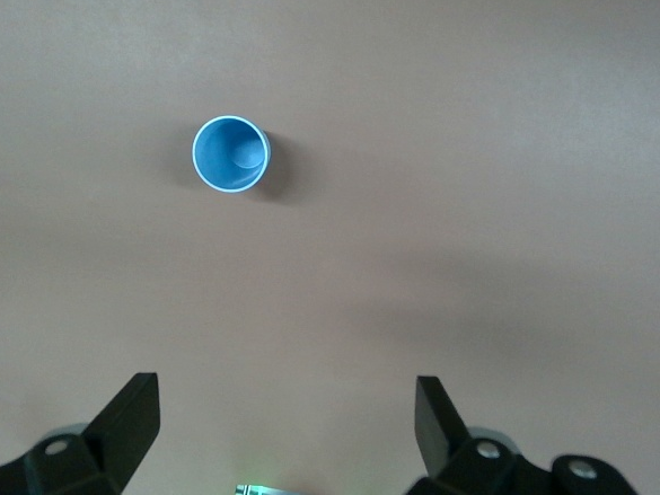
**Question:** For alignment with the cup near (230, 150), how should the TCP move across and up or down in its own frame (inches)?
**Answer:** Left by 3.8 in, then up by 4.3 in.

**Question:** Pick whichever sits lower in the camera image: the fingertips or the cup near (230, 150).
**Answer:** The fingertips.

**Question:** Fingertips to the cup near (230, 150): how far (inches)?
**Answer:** About 16.6 in.

